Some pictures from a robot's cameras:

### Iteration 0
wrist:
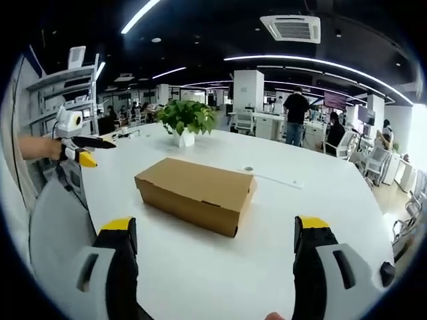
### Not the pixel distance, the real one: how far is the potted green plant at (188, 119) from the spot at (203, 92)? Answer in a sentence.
The real-world distance between the potted green plant at (188, 119) and the spot at (203, 92) is approximately 574.2 cm.


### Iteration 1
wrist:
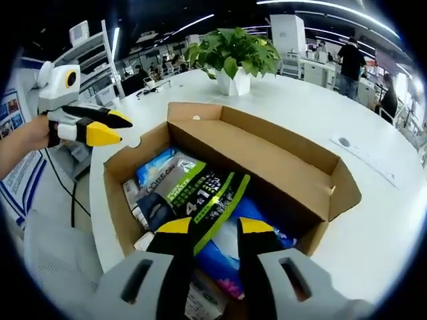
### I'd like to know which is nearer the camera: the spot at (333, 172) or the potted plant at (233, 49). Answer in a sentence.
Between the potted plant at (233, 49) and the spot at (333, 172), the nearer to the camera turns out to be the spot at (333, 172).

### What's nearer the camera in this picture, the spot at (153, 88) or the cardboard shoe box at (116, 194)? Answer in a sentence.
Comparing how far the spot at (153, 88) and the cardboard shoe box at (116, 194) are from the camera, the nearer is the cardboard shoe box at (116, 194).


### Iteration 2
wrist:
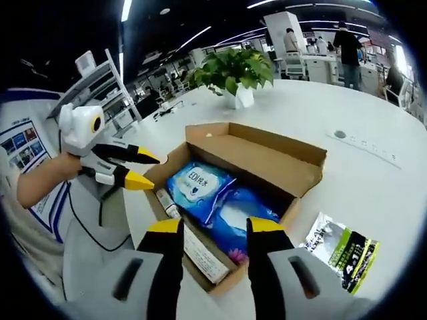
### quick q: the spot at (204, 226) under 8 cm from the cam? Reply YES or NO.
NO

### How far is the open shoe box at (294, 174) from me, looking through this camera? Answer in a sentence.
Along the camera's viewing axis, the open shoe box at (294, 174) is 20.0 cm out.

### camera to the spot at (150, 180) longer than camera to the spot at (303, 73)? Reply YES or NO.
NO

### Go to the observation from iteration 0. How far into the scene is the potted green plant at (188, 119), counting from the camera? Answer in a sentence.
Along the camera's viewing axis, the potted green plant at (188, 119) is 76.5 cm out.


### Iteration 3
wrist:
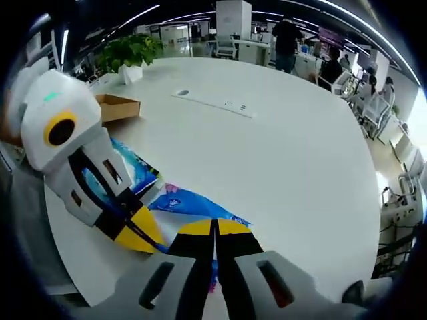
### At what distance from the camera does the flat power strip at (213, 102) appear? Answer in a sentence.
The scene depth at the flat power strip at (213, 102) is 38.5 cm.


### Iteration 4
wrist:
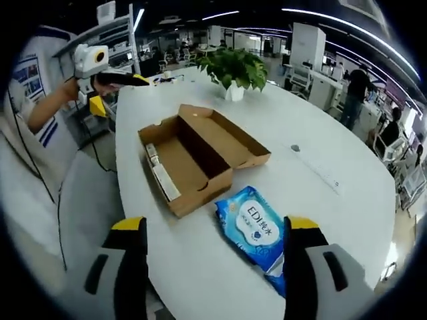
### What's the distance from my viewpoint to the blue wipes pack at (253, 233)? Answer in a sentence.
Relative to the camera, the blue wipes pack at (253, 233) sits at a depth of 24.6 cm.

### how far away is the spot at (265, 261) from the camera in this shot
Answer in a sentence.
The distance from the camera to the spot at (265, 261) is 20.4 cm.

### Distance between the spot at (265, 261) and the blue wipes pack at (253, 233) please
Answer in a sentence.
The real-world distance between the spot at (265, 261) and the blue wipes pack at (253, 233) is approximately 6.8 cm.

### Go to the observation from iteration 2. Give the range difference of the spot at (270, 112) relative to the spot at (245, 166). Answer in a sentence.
Relative to the spot at (245, 166), the spot at (270, 112) is further back by 28.7 cm.

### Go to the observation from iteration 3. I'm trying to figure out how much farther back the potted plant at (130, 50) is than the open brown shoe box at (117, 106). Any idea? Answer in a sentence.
The extra depth of the potted plant at (130, 50) over the open brown shoe box at (117, 106) is 17.8 cm.

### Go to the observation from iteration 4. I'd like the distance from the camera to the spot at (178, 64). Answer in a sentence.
The distance between the lens and the spot at (178, 64) is 507.5 cm.

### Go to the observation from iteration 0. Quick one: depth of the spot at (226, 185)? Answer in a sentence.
The spot at (226, 185) has a depth from the camera of 32.9 cm.

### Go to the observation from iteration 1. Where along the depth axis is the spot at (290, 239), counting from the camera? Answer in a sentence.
The z-distance from the camera to the spot at (290, 239) is 11.3 cm.

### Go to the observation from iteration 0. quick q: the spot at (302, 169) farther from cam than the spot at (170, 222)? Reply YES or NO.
YES

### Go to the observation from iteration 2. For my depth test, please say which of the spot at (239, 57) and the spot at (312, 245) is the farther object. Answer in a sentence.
Depth comparison of the spot at (239, 57) and the spot at (312, 245): the farther is the spot at (239, 57).

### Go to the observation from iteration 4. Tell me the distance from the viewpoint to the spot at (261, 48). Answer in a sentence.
By my estimate, the spot at (261, 48) is 436.5 cm from the camera.

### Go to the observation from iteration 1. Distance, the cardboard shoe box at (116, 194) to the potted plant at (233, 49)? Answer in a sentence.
The actual distance between the cardboard shoe box at (116, 194) and the potted plant at (233, 49) is close to 52.3 cm.

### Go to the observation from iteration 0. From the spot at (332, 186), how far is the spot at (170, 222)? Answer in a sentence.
Going straight from the spot at (332, 186) to the spot at (170, 222) covers 63.9 cm.

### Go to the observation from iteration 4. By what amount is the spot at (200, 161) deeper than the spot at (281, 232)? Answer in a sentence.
Compared with the spot at (281, 232), the spot at (200, 161) is farther from the lens by 18.0 cm.

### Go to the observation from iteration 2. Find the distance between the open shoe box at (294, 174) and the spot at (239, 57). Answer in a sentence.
As the crow flies, the open shoe box at (294, 174) to the spot at (239, 57) is 49.8 cm.

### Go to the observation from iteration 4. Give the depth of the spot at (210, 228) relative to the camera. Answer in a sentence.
From the lens, the spot at (210, 228) is about 29.1 cm away.

